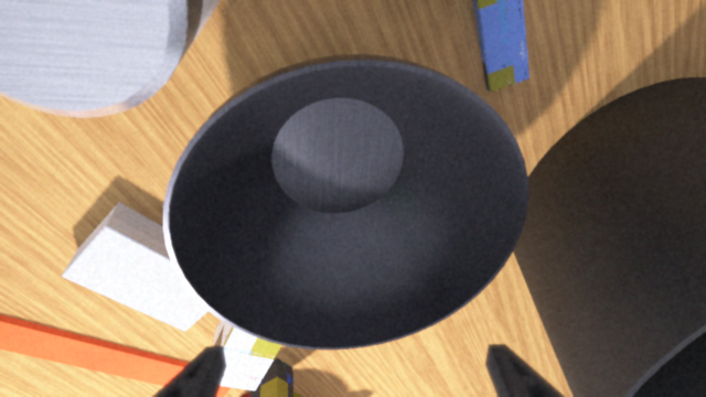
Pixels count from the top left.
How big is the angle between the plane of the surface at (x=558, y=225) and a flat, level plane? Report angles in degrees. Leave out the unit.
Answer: 82
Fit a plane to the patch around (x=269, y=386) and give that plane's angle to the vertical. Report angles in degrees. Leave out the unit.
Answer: 0
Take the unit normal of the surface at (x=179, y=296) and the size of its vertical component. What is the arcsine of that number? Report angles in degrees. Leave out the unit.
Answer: 90
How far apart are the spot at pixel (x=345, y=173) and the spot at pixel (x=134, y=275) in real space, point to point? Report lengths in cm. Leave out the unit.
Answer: 15.5
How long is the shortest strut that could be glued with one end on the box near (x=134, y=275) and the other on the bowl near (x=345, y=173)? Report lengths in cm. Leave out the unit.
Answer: 4.9
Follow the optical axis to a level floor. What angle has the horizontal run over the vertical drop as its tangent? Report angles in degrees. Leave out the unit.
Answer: 36
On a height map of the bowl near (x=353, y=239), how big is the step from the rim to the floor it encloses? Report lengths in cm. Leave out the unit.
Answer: 7.7
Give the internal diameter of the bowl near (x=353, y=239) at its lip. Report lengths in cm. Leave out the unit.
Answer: 17.2
